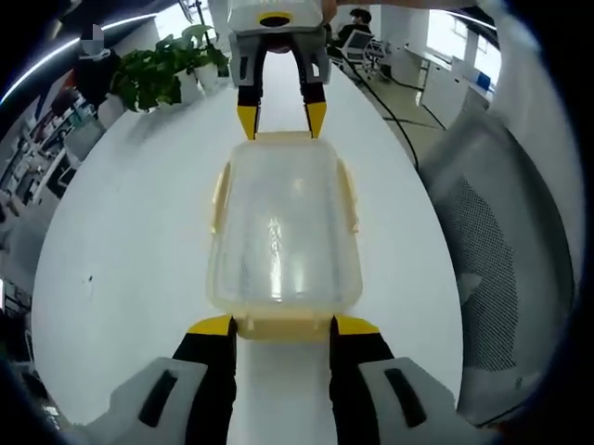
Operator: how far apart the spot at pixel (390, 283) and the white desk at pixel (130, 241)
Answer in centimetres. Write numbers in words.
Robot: thirty-nine centimetres
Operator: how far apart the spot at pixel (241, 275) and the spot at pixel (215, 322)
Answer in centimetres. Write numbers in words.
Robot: eight centimetres
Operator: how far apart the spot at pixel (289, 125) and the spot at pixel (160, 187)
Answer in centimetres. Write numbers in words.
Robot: twenty-eight centimetres
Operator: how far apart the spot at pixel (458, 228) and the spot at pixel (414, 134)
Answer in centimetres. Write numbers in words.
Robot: one hundred ninety-six centimetres
